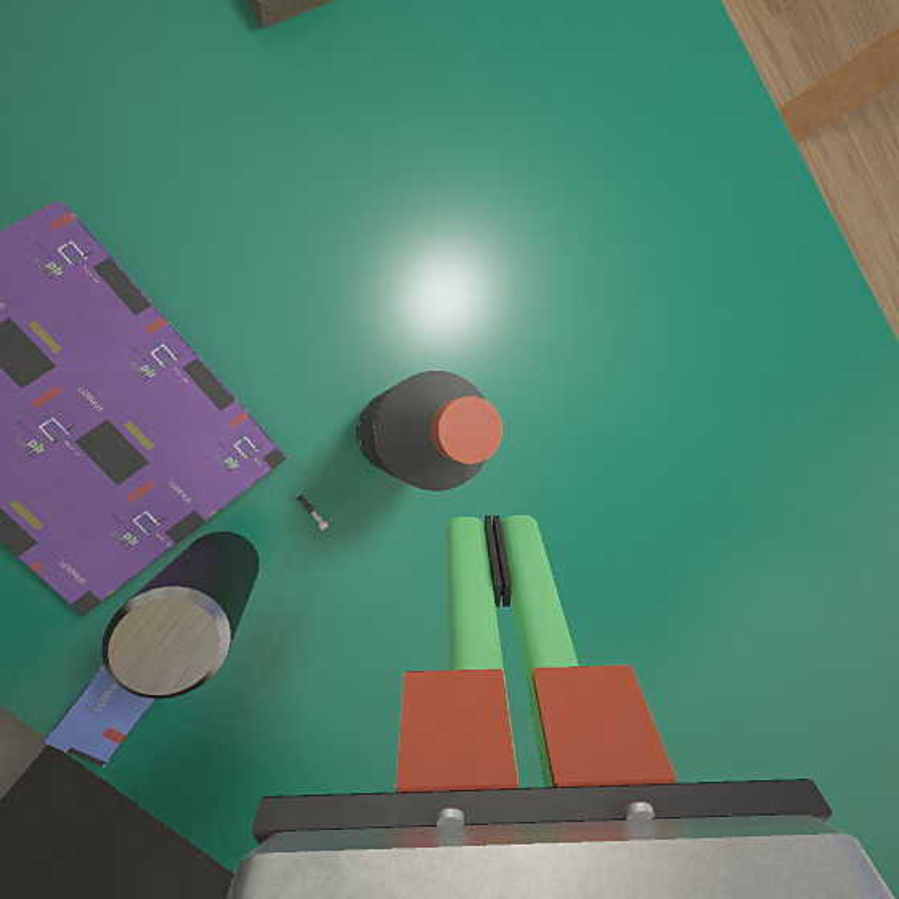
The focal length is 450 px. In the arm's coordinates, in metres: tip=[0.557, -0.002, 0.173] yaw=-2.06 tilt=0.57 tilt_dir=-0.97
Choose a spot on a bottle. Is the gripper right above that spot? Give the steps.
Bottle: at (413, 431)
Spot straight below the gripper: (390, 474)
Offset right in the picture ≈ -0.013 m (measured parallel to the ground, though from here the point appears right of the landing spot)
Offset up in the picture ≈ 0.035 m
Picture right, in the arm's axes = (cos(yaw), sin(yaw)) = (cos(-2.06), sin(-2.06)) = (-0.470, -0.883)
Picture up, in the arm's axes = (-sin(yaw), cos(yaw)) = (0.883, -0.470)
Move = offset right * picture right + offset up * picture up = -0.013 * (-0.470, -0.883) + 0.035 * (0.883, -0.470) = (0.037, -0.005) m
Target = tip + move = (0.557, -0.002) + (0.037, -0.005) = (0.594, -0.007) m
Length of the move = sqrt(0.037^2 + (-0.005)^2) = 0.037 m
Lined up (within 0.02 m)? 0.037 >= 0.02, so no
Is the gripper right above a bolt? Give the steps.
Bolt: at (313, 512)
Spot straight below the gripper: (390, 474)
Offset right in the picture ≈ -0.062 m
Offset up in the picture ≈ -0.026 m
Picture right, in the arm's axes = (cos(yaw), sin(yaw)) = (cos(-2.06), sin(-2.06)) = (-0.470, -0.883)
Picture up, in the arm's axes = (-sin(yaw), cos(yaw)) = (0.883, -0.470)
Move = offset right * picture right + offset up * picture up = -0.062 * (-0.470, -0.883) + (-0.026) * (0.883, -0.470) = (0.006, 0.067) m
Target = tip + move = (0.557, -0.002) + (0.006, 0.067) = (0.563, 0.065) m
Length of the move = sqrt(0.006^2 + 0.067^2) = 0.067 m
Lined up (within 0.02 m)? 0.067 >= 0.02, so no
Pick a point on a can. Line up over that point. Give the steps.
Can: at (182, 618)
Spot straight below the gripper: (390, 474)
Offset right in the picture ≈ -0.121 m
Offset up in the picture ≈ -0.050 m
Picture right, in the arm's axes = (cos(yaw), sin(yaw)) = (cos(-2.06), sin(-2.06)) = (-0.470, -0.883)
Picture up, in the arm's axes = (-sin(yaw), cos(yaw)) = (0.883, -0.470)
Move = offset right * picture right + offset up * picture up = -0.121 * (-0.470, -0.883) + (-0.050) * (0.883, -0.470) = (0.013, 0.130) m
Target = tip + move = (0.557, -0.002) + (0.013, 0.130) = (0.570, 0.128) m
Length of the move = sqrt(0.013^2 + 0.130^2) = 0.131 m
Already lined up (within 0.02 m)? 0.131 >= 0.02, so no
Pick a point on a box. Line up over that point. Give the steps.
Box: at (105, 416)
Spot straight below the gripper: (390, 474)
Offset right in the picture ≈ -0.188 m
Offset up in the picture ≈ 0.049 m
Picture right, in the arm's axes = (cos(yaw), sin(yaw)) = (cos(-2.06), sin(-2.06)) = (-0.470, -0.883)
Picture up, in the arm's axes = (-sin(yaw), cos(yaw)) = (0.883, -0.470)
Move = offset right * picture right + offset up * picture up = -0.188 * (-0.470, -0.883) + 0.049 * (0.883, -0.470) = (0.132, 0.143) m
Target = tip + move = (0.557, -0.002) + (0.132, 0.143) = (0.689, 0.141) m
Length of the move = sqrt(0.132^2 + 0.143^2) = 0.195 m
Already lined up (within 0.02 m)? 0.195 >= 0.02, so no
